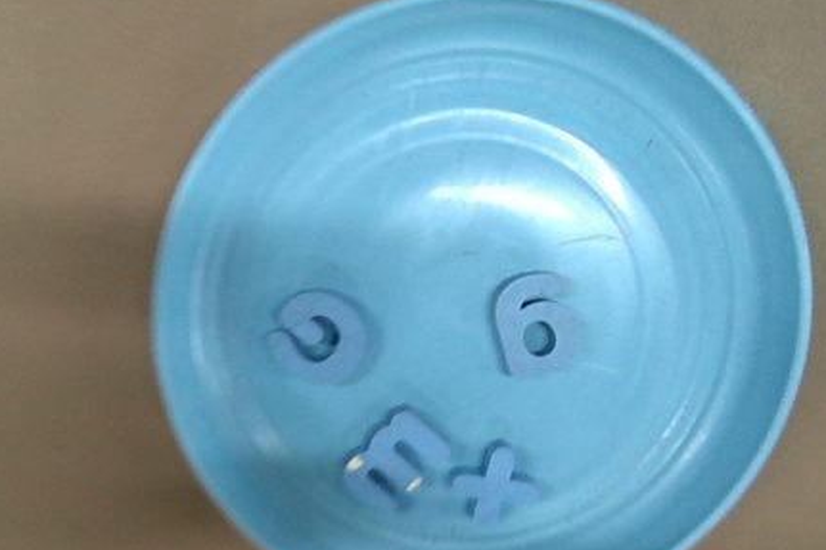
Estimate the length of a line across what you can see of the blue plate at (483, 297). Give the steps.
True span: about 19.5 cm
Opposite edges: (154, 304), (809, 304)
Span in the image = 809 - 154 = 655 px
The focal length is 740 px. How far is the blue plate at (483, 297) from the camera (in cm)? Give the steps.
Distance = focal length * true span / span in the image = 740 * 19.5 / 655 = 22.0 cm
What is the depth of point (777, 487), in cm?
25.2
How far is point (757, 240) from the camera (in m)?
0.22
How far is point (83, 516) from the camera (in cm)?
28.3
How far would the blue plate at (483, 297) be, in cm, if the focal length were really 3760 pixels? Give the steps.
Distance = focal length * true span / span in the image = 3760 * 19.5 / 655 = 111.9 cm
